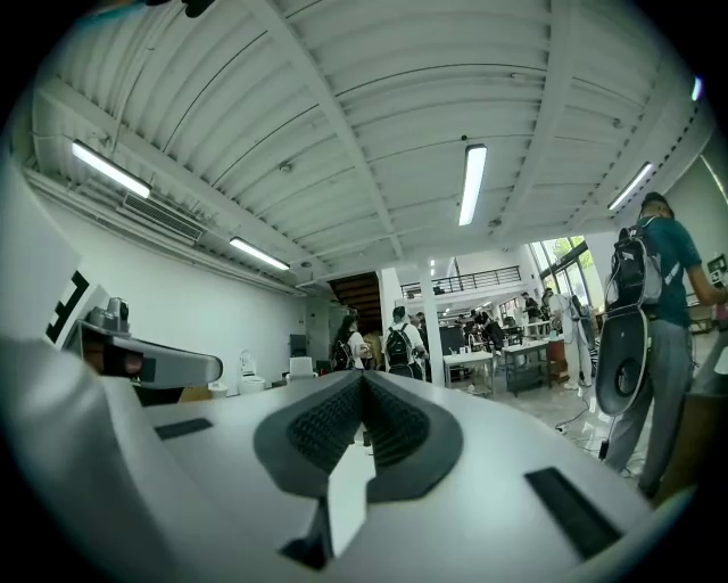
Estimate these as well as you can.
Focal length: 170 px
### Say which is nearer to the lens: the spot at (220, 169) or the spot at (255, 341).
(A) the spot at (220, 169) (B) the spot at (255, 341)
(A) the spot at (220, 169)

### What's the range from the camera to the spot at (226, 237)?
(A) 1.59 m (B) 2.25 m (C) 1.12 m
(B) 2.25 m

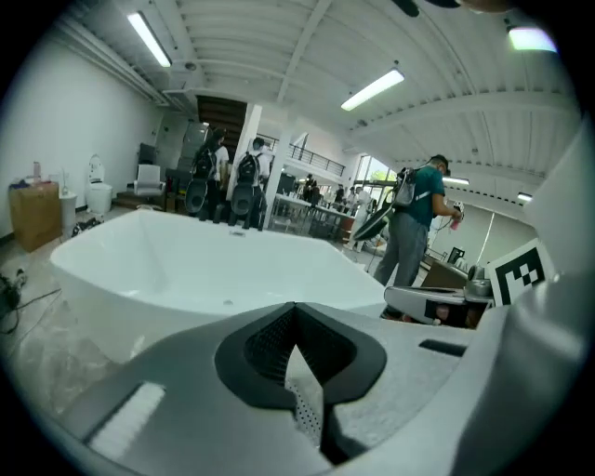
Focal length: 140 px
### Say which is nearer to the lens: the spot at (287, 198) or the spot at (379, 154).
(A) the spot at (379, 154) (B) the spot at (287, 198)
(B) the spot at (287, 198)

### What's the range from the camera to the spot at (195, 143)?
(A) 4.11 m (B) 1.33 m (C) 2.34 m (D) 7.23 m
(C) 2.34 m

